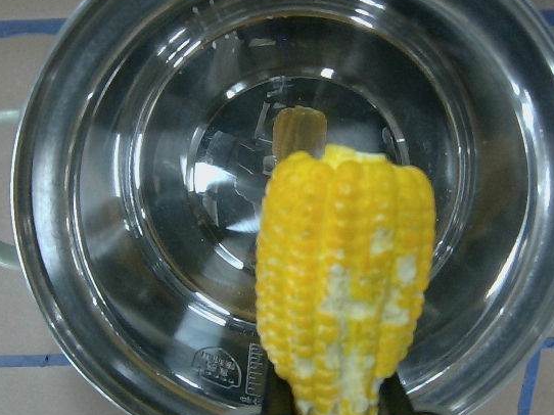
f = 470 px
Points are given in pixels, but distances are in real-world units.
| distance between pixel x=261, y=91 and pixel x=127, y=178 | 9.0 centimetres |
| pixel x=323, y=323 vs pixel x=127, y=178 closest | pixel x=323, y=323 |
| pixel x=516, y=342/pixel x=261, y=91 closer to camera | pixel x=516, y=342 |
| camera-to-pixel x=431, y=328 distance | 25.0 centimetres |
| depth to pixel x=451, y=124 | 26.3 centimetres |
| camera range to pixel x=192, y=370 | 24.0 centimetres |
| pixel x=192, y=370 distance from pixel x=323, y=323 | 13.3 centimetres |
